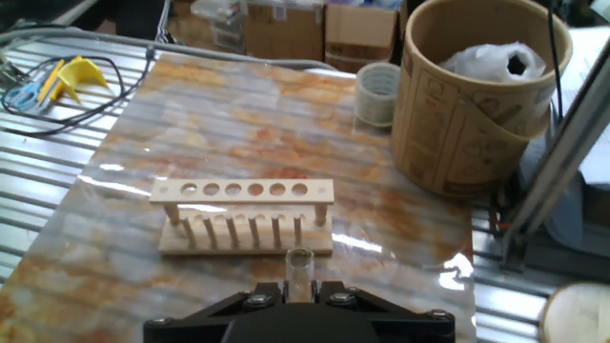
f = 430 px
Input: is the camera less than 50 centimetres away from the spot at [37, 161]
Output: no
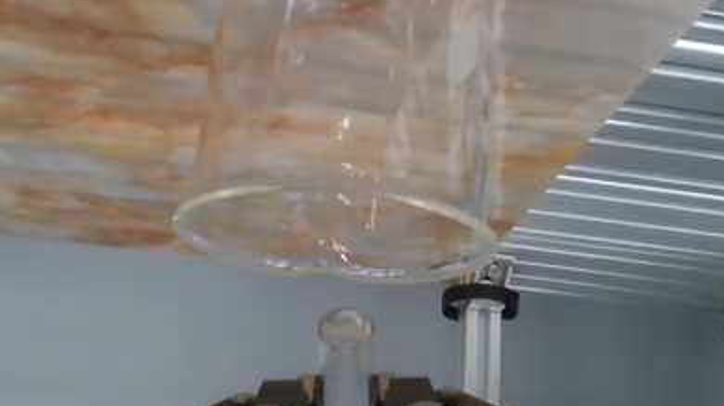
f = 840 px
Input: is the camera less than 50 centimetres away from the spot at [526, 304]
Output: no
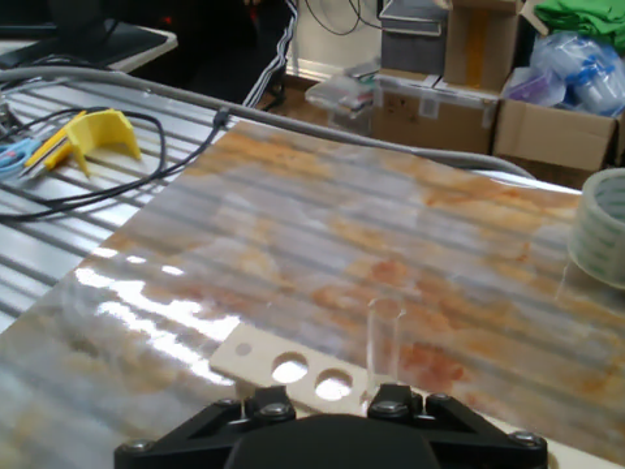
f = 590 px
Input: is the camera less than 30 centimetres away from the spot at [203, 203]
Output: no
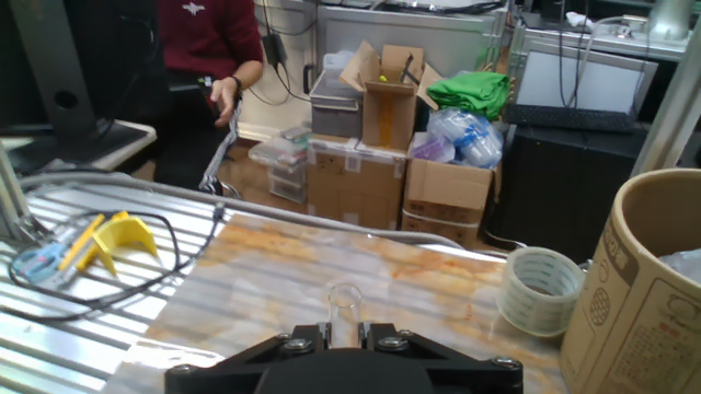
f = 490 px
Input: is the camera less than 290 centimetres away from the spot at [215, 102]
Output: yes
